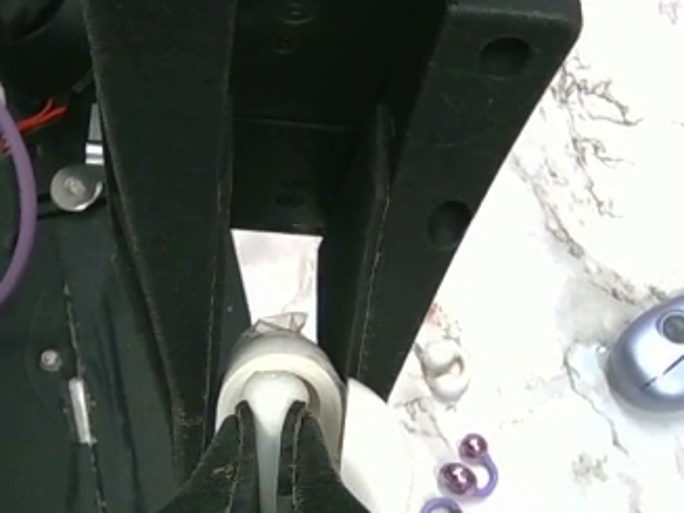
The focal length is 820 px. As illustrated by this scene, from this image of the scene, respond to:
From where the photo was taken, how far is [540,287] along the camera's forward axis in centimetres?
42.2

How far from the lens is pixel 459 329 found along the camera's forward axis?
41.7 centimetres

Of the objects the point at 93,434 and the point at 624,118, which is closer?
the point at 93,434

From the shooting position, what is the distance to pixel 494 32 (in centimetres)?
12.2

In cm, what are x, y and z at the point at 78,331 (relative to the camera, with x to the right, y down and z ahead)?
(-14.2, 4.1, 43.6)

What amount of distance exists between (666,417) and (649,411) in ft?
0.04

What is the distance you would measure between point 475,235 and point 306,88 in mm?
294

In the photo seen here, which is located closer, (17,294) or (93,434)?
(93,434)

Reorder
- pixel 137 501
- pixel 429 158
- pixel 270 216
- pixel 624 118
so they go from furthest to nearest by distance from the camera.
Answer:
1. pixel 624 118
2. pixel 137 501
3. pixel 270 216
4. pixel 429 158

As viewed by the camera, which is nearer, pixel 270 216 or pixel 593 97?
pixel 270 216

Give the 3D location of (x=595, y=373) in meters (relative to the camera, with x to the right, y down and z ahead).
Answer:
(0.123, 0.058, 0.402)

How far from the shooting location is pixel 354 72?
0.490ft

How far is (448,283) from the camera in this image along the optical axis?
1.403 ft

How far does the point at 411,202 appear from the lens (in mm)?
144

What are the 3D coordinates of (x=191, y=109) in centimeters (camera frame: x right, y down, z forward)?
(-2.3, -2.2, 12.8)

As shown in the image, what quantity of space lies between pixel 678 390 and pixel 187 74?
0.32 meters

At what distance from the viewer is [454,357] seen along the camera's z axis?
411mm

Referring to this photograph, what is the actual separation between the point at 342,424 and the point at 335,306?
0.03 metres

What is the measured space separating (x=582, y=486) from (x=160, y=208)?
304 millimetres

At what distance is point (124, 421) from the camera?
41.5cm

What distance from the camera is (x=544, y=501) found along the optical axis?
1.247 feet

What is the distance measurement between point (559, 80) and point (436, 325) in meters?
0.16

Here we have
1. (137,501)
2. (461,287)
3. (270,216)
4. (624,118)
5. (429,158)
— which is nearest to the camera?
(429,158)
